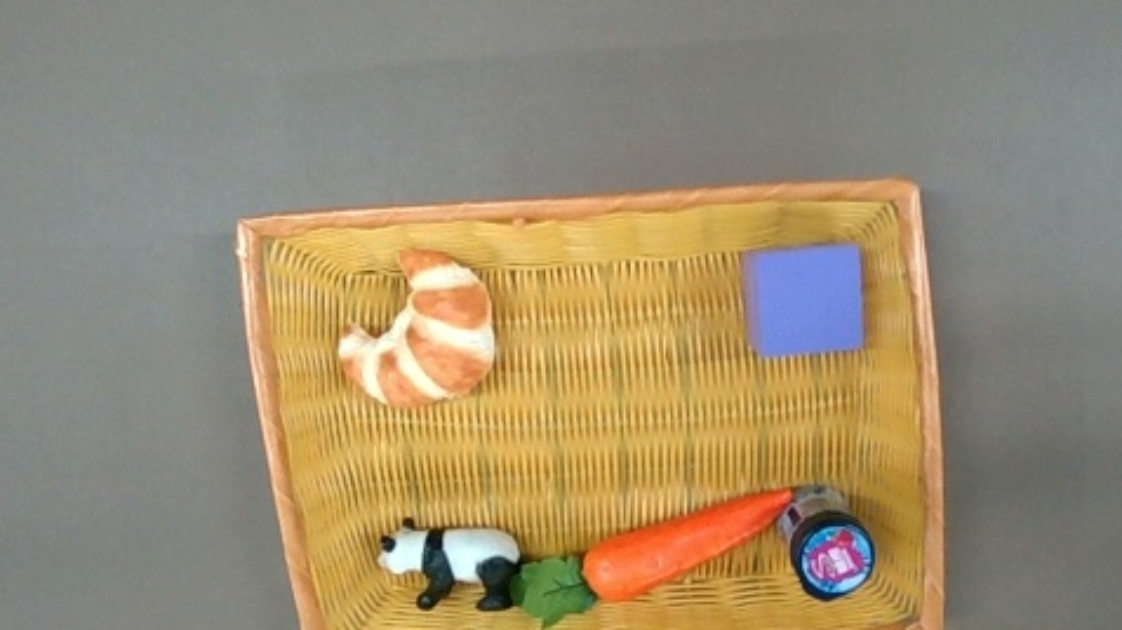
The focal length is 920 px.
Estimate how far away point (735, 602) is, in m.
0.597
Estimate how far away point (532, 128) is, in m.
0.576
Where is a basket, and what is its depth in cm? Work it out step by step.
Pixel: (624, 412)
Edges: (268, 451), (937, 407)
Apparent span = √((937 - 268)² + (451 - 407)²) = 670 px
Real span ≈ 39.8 cm
Distance = focal length × real span / apparent span = 920 × 39.8 / 670 = 54.7 cm
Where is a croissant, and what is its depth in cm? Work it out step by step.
Pixel: (436, 349)
Edges: (381, 401), (473, 273)
Apparent span = √((473 - 381)² + (401 - 273)²) = 158 px
Real span ≈ 9.7 cm
Distance = focal length × real span / apparent span = 920 × 9.7 / 158 = 56.5 cm
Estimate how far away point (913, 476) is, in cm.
55.7
